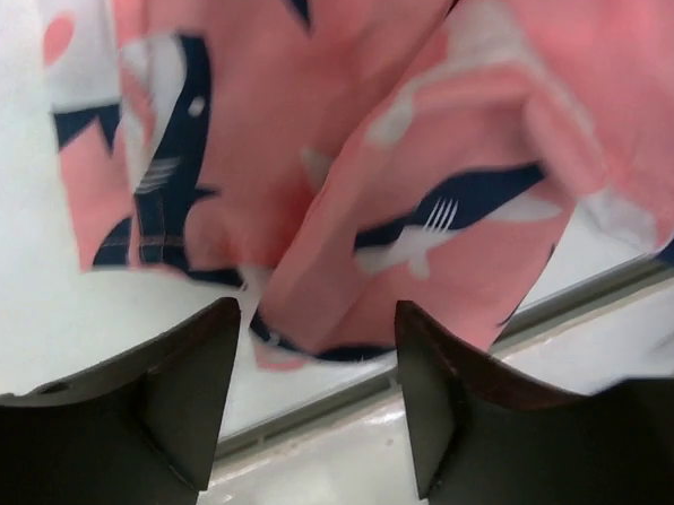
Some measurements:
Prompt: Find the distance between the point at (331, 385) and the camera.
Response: 25.2 centimeters

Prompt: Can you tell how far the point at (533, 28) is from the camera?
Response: 13.0 centimeters

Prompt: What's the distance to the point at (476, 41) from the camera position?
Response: 12.6 centimeters

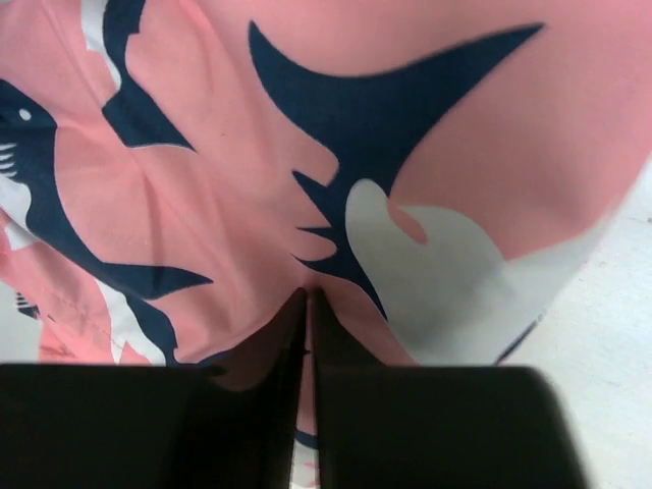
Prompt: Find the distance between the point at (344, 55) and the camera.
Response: 10.1 centimeters

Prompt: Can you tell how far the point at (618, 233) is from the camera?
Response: 13.7 centimeters

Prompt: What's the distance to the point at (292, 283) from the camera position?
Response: 14.7 centimeters

